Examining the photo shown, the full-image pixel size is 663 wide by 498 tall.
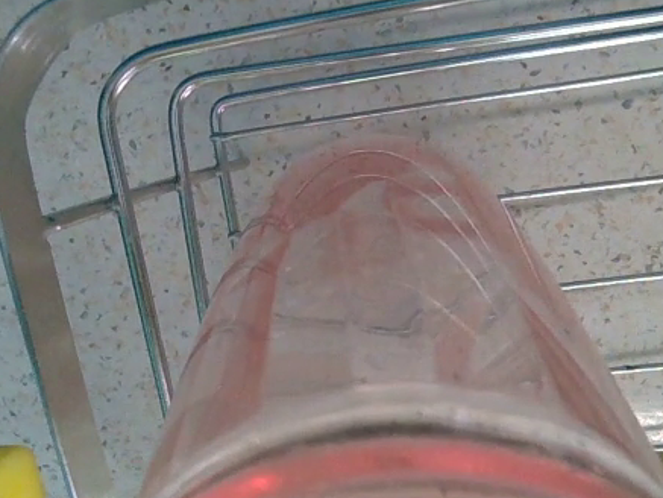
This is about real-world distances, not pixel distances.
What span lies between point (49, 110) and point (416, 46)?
0.127 metres

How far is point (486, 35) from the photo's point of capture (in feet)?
0.622

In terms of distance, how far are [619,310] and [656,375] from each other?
30 mm

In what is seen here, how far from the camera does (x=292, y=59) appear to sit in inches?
7.68

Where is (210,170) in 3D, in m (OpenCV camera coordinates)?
(-0.042, -0.027, 0.205)

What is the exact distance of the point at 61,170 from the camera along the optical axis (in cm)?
20.8

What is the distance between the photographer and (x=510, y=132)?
0.197m

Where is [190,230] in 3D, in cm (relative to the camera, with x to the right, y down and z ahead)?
(-5.0, -0.7, 21.0)

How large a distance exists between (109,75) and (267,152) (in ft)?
0.194

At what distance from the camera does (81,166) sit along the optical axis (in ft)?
0.681

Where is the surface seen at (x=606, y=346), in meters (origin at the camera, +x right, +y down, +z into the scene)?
(0.099, 0.035, 0.213)

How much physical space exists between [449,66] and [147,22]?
0.328 feet

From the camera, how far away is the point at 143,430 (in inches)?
9.11

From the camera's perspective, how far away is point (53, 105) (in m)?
0.203

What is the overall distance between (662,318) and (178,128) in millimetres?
182

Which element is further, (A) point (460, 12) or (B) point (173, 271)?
(B) point (173, 271)

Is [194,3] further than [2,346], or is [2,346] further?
[2,346]

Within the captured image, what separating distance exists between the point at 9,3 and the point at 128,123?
54 mm

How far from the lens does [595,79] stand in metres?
0.191

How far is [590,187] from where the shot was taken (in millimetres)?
199

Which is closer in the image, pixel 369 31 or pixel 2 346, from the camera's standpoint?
pixel 369 31
